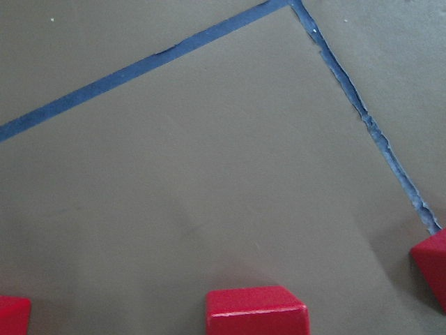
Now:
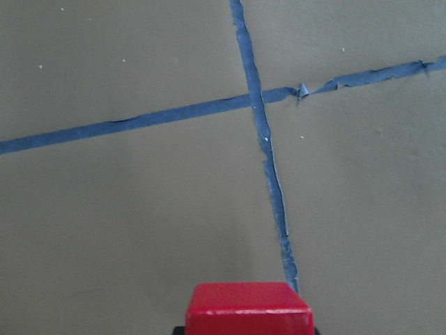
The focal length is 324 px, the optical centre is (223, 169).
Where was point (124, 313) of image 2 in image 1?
[240, 237]
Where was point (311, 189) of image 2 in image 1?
[371, 64]
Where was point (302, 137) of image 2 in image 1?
[346, 20]
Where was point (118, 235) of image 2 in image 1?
[204, 164]
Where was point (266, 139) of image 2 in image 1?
[314, 30]
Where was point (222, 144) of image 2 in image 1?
[275, 46]
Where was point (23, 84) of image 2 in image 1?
[39, 42]
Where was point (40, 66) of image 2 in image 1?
[52, 19]
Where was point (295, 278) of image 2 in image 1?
[388, 147]
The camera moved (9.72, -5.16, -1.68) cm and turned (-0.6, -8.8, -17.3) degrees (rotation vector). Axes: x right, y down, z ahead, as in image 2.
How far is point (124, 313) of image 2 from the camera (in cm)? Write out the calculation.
Same point in image 1: (240, 237)
Lens distortion: small
With the camera's turn undone = (240, 237) rotated by (0.6, 8.8, 17.3) degrees = (269, 244)
Shift in x = 269 - 124 = 145 px
Pixels from centre = 269 - 223 = 46 px
Depth = (focal length * move right - pixels from centre * move ahead) / shift = (324 * 9.72 - 46 * (-1.68)) / 145 = (3149.28 - (-77.28)) / 145 = 3226.56 / 145 = 22.3 cm
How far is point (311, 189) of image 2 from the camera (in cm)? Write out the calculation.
Same point in image 1: (371, 64)
Lens distortion: small
With the camera's turn undone = (371, 64) rotated by (0.6, 8.8, 17.3) degrees = (465, 112)
Shift in x = 465 - 311 = 154 px
Pixels from centre = 465 - 223 = 242 px
Depth = (focal length * move right - pixels from centre * move ahead) / shift = (324 * 9.72 - 242 * (-1.68)) / 154 = (3149.28 - (-406.56)) / 154 = 3555.84 / 154 = 23.1 cm
